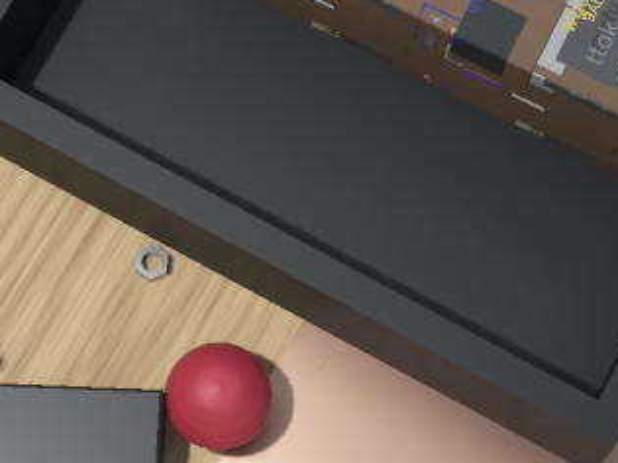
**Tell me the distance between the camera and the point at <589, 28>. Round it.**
105 cm

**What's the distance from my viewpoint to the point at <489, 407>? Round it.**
108 cm

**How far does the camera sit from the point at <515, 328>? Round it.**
111 cm

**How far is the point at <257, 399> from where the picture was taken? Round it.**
107 cm

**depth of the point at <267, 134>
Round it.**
112 cm

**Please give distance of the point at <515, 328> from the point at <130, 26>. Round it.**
20 cm

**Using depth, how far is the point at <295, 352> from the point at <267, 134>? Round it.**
9 cm

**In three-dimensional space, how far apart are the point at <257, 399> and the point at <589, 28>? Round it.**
19 cm

